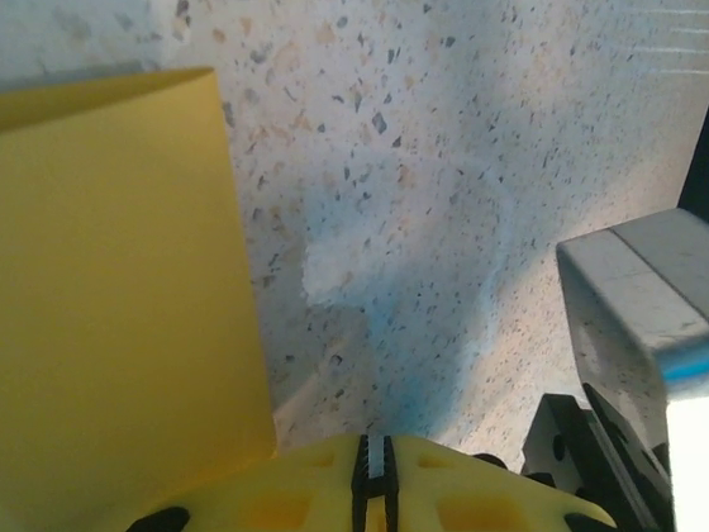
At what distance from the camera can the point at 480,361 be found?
0.603ft

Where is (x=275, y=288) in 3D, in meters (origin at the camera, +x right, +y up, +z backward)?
(-0.014, -0.004, -0.091)

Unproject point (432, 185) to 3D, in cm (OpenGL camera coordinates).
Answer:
(1.9, 2.0, -12.1)

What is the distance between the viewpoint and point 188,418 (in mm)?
77

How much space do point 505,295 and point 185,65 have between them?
0.484ft

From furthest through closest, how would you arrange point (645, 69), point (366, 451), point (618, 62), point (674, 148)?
point (674, 148) > point (645, 69) > point (618, 62) > point (366, 451)

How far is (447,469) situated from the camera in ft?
0.240

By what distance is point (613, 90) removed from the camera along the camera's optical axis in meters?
0.211

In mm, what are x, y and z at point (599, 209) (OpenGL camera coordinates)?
(128, 30, -254)

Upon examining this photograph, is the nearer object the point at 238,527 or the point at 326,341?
the point at 238,527

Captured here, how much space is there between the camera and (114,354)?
0.210 ft

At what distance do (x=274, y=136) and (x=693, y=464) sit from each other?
0.254ft

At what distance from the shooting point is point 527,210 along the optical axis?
17.5cm

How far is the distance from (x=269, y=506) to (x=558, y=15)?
153 millimetres

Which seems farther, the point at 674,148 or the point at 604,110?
the point at 674,148

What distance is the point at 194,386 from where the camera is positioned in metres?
0.076

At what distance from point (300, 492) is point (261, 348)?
0.031 meters

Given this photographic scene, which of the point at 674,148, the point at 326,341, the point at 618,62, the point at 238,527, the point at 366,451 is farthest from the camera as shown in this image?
the point at 674,148

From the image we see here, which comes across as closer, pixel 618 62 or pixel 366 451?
pixel 366 451

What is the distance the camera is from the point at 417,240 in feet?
0.404

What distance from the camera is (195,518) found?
2.40 inches

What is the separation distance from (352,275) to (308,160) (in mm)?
30

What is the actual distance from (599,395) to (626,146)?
209mm
